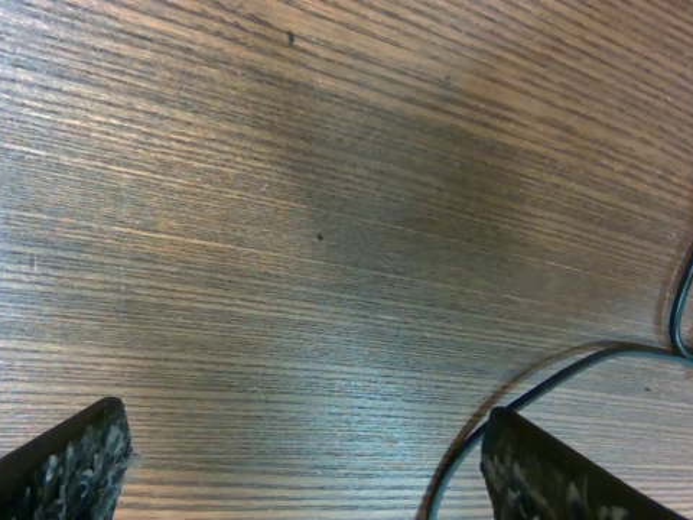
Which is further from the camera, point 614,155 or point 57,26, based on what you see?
point 614,155

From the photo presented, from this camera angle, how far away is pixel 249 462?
0.152 meters

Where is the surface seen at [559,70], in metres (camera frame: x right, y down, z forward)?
(0.063, -0.056, 0.142)

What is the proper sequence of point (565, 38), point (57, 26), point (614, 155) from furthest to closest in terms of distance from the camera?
point (614, 155), point (565, 38), point (57, 26)

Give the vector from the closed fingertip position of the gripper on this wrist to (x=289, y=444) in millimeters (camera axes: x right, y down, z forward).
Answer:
(-11, 28, 61)

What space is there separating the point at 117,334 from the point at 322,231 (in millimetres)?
62

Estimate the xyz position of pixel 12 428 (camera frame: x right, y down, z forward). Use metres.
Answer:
(-0.091, 0.046, 0.120)

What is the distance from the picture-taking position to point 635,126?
0.526ft

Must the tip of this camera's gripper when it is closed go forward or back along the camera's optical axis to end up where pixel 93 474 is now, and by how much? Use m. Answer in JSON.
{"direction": "back", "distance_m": 0.017}

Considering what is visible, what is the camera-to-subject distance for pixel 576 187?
0.526ft

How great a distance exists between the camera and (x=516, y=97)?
140 mm

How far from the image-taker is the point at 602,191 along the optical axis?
16.5cm

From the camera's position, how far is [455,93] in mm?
133

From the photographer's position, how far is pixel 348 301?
144 mm

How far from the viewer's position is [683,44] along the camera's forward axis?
0.155 metres

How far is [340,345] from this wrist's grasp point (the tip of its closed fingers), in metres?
0.054

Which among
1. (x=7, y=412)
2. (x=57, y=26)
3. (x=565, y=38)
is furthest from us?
(x=565, y=38)

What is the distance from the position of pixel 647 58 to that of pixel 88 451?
18.4 cm

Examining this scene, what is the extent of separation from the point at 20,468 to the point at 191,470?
0.093 m

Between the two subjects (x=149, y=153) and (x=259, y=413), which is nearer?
(x=149, y=153)

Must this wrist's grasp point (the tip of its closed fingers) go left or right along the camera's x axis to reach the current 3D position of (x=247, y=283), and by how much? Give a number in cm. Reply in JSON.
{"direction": "left", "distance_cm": 2.0}

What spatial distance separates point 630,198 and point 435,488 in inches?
5.16

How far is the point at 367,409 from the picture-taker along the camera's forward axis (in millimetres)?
162

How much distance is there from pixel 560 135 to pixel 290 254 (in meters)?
0.092

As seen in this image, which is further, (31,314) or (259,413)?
(259,413)

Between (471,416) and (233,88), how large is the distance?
0.144 m

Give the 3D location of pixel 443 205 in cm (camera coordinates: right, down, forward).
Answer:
(2.9, -1.6, 14.4)
